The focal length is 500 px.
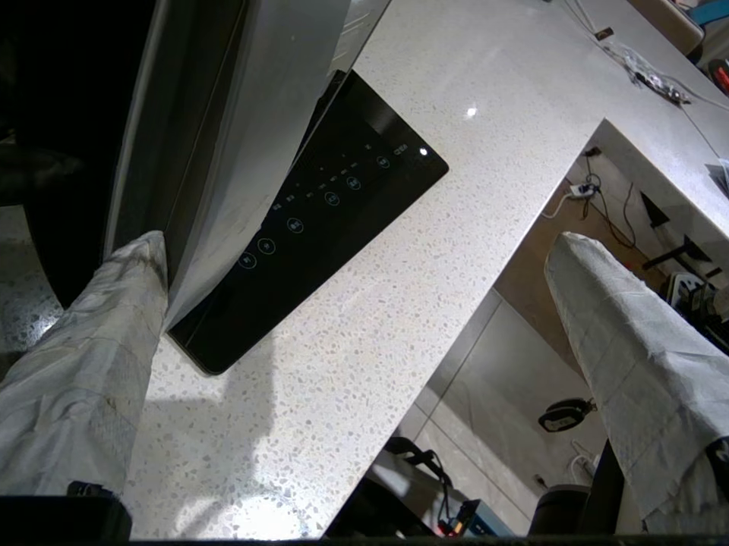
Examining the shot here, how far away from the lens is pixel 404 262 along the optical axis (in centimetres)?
38.2

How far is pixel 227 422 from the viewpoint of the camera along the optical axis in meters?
0.256

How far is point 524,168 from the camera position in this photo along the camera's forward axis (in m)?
0.540

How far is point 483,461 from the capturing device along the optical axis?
48.65 inches

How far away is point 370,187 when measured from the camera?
1.318 feet

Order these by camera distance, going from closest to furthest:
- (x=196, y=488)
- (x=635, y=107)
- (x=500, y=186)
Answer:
1. (x=196, y=488)
2. (x=500, y=186)
3. (x=635, y=107)

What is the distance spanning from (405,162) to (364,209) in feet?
0.258

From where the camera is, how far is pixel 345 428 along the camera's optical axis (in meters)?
0.291

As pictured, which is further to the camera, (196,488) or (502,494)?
(502,494)

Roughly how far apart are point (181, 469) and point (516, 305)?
145.0cm

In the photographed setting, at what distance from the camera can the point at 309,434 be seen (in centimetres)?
27.7

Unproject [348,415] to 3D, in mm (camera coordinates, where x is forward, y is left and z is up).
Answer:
(296, 10, -86)

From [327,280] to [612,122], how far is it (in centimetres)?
52.4

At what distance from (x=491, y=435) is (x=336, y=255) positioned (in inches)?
42.69

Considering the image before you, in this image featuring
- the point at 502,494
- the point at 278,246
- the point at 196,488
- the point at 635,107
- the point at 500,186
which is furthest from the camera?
the point at 502,494

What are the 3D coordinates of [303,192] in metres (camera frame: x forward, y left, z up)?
(0.362, 0.045, 0.059)

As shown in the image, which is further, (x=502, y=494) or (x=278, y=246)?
(x=502, y=494)

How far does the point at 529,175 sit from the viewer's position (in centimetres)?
53.9

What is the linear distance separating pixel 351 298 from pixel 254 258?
0.073 meters

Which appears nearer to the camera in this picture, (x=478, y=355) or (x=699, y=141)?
(x=699, y=141)

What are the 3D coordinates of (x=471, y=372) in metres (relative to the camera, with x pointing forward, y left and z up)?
(1.348, -0.281, -0.268)

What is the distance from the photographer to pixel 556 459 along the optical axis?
4.500ft

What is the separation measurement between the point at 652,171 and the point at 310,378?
585 mm
